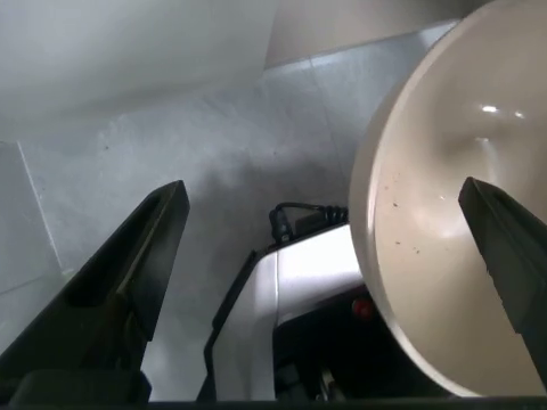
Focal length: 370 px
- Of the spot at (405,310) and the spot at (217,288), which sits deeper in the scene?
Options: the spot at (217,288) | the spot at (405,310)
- the spot at (217,288)
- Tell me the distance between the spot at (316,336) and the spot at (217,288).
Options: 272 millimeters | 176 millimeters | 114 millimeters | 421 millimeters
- 272 millimeters
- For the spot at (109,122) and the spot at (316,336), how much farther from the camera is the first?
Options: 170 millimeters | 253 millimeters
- 170 millimeters
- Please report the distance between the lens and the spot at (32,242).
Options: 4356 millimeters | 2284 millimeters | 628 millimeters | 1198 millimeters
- 628 millimeters
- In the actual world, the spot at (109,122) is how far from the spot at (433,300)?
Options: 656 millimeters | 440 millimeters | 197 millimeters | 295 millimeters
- 656 millimeters
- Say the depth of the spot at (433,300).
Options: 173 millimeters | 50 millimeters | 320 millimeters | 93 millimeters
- 173 millimeters
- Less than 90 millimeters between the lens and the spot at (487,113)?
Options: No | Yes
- No
